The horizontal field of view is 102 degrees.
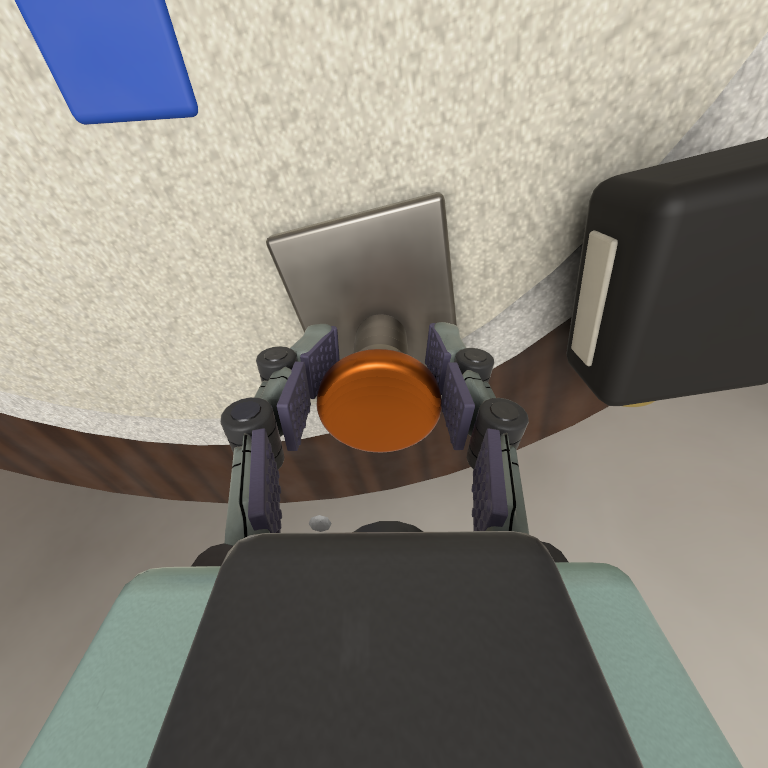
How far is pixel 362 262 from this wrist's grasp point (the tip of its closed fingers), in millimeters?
56

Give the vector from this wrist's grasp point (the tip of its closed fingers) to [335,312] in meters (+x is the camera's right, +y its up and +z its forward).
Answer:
(-0.025, 0.030, 0.037)

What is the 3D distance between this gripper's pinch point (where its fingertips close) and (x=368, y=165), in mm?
88

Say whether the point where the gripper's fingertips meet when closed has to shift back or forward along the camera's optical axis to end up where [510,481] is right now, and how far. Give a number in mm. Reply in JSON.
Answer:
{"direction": "back", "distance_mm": 62}

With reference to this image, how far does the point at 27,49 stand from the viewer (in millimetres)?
119

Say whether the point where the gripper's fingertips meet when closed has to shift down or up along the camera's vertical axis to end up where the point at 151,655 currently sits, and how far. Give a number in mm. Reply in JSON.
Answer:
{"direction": "down", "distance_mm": 44}

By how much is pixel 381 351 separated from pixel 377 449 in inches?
1.96

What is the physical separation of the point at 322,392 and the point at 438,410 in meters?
0.049

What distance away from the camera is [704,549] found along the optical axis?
18.42 inches

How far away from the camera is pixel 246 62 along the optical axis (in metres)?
0.121

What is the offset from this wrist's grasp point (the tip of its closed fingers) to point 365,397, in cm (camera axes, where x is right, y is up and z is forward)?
(-0.5, -1.6, -1.3)

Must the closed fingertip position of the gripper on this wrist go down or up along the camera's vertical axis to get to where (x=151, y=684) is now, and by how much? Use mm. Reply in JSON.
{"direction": "down", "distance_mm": 45}

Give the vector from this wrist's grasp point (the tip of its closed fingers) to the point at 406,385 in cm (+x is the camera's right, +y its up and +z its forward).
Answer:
(1.1, -1.1, -1.7)

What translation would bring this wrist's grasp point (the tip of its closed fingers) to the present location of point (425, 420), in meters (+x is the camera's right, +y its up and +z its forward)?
(0.020, -0.026, -0.006)

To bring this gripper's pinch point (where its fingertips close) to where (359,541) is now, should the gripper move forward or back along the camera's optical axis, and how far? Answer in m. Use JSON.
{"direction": "back", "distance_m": 0.110}

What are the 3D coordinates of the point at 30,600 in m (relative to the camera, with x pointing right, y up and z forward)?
(-0.748, -0.458, 0.659)

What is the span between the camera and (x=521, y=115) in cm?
13.0

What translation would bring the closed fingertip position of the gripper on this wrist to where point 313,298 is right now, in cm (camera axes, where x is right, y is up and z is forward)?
(-3.6, 3.7, 3.2)

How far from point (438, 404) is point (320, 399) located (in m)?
0.049

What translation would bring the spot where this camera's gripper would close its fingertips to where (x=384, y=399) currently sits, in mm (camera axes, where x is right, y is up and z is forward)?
(3, -17, -13)
